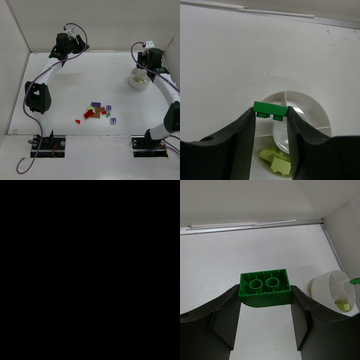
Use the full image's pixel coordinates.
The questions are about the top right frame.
Query: Taking depth into account, what's the distance between the thin flat green lego at (270, 107) and the spot at pixel (305, 122)?
A. 1.0 centimetres B. 4.4 centimetres C. 2.1 centimetres D. 9.1 centimetres
Result: B
Query: Say the depth of the round white dish at (313, 112).
A. 27.5 centimetres B. 52.2 centimetres
Result: A
Query: So how far away from us is the spot at pixel (302, 87) in this picture?
A. 17.3 centimetres B. 25.3 centimetres C. 54.5 centimetres D. 37.1 centimetres
Result: D
